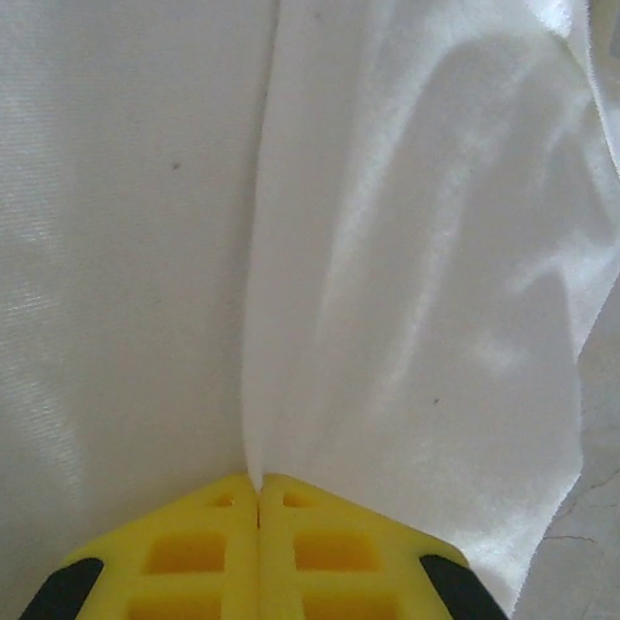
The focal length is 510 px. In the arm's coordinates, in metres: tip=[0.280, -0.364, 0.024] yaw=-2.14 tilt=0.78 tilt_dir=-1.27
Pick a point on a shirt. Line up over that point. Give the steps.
Shirt: at (417, 297)
Going straight down, the gripper lands at: (253, 501)
Gap right in the picture ≈ 0.045 m
Gap up in the picture ≈ 0.041 m
Picture right, in the arm's axes = (cos(yaw), sin(yaw)) = (cos(-2.14), sin(-2.14)) = (-0.539, -0.842)
Picture up, in the arm's axes = (-sin(yaw), cos(yaw)) = (0.842, -0.539)
Move = gap right · picture right + gap up · picture up = 0.045 · (-0.539, -0.842) + 0.041 · (0.842, -0.539) = (0.010, -0.060) m
New position = tip + move = (0.280, -0.364) + (0.010, -0.060) = (0.290, -0.424) m
Distance to move = √(0.010² + (-0.060)²) = 0.061 m
Already lined up (within 0.02 m)? 0.061 ≥ 0.02, so no
